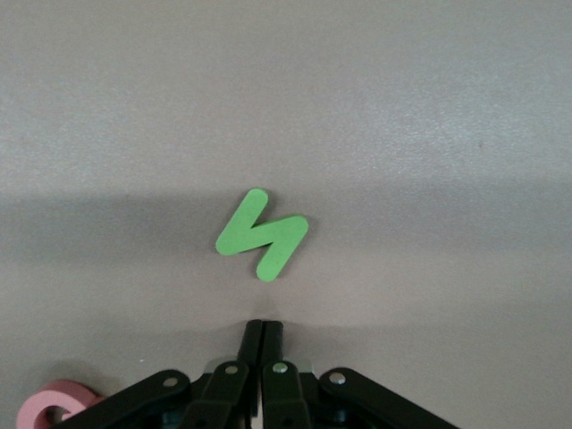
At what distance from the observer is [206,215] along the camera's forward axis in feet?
0.501

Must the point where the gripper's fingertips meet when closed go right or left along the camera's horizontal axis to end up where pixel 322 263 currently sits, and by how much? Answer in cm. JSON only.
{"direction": "right", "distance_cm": 2.6}

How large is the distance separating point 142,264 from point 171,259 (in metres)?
0.013

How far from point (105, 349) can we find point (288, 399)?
105 millimetres

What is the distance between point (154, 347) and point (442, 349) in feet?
0.438

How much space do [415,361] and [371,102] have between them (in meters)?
0.120

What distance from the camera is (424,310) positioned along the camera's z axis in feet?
0.518

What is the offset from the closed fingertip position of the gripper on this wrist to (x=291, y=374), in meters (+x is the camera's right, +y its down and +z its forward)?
(0.012, -0.007, -0.051)

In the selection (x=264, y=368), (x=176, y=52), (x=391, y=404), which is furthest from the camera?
(x=176, y=52)

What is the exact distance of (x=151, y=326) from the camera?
0.157 m

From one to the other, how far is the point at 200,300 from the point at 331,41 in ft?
0.416

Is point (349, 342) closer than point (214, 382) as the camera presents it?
No

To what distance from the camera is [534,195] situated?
0.153m

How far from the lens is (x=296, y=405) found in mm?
91

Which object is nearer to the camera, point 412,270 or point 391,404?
point 391,404

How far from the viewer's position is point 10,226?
0.152 metres

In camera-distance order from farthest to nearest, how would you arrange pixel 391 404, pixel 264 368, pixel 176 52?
pixel 176 52, pixel 264 368, pixel 391 404

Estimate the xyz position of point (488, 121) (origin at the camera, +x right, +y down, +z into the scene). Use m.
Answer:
(0.088, -0.041, 0.150)

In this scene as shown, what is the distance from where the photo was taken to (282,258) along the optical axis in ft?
0.486

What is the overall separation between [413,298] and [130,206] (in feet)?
0.437

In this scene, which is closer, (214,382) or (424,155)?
(214,382)

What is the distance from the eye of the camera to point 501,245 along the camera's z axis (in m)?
0.155

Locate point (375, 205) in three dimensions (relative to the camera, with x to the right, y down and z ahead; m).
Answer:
(0.039, -0.005, 0.153)

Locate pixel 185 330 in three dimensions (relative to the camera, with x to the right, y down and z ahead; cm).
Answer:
(-4.7, 5.2, 15.7)

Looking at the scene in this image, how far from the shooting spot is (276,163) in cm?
15.1

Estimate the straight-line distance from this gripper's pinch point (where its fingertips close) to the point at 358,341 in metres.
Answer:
0.044
